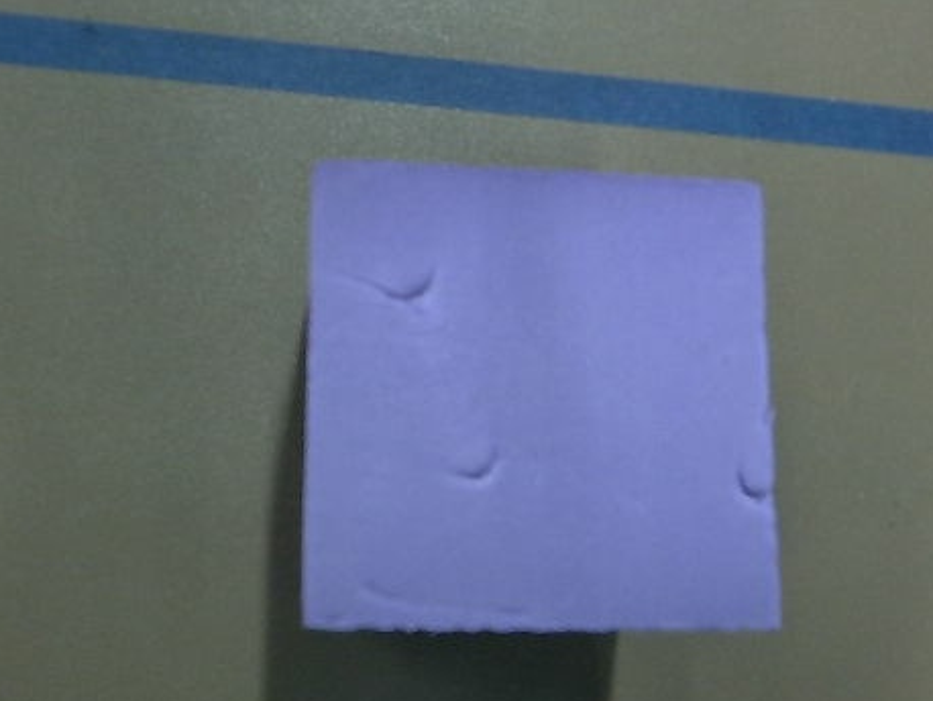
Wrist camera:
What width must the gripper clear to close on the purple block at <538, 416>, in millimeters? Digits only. 61
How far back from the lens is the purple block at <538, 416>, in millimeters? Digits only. 122
